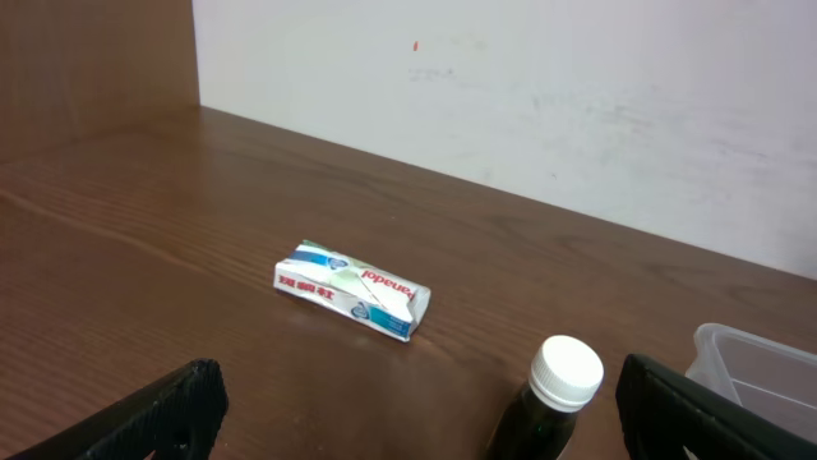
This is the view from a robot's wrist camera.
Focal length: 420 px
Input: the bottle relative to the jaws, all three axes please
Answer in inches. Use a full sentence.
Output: In gripper coordinates, the offset from the fingertips to the bottle is 2.3 inches right, 3.6 inches down and 2.4 inches forward.
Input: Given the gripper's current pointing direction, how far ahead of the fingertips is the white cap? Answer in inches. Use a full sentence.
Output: Counting only the direction the gripper points, the white cap is ahead of the jaw tips by 2.6 inches.
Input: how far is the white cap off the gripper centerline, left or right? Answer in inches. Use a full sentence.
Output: The sideways correction needed to align the end effector with the white cap is 2.7 inches right.
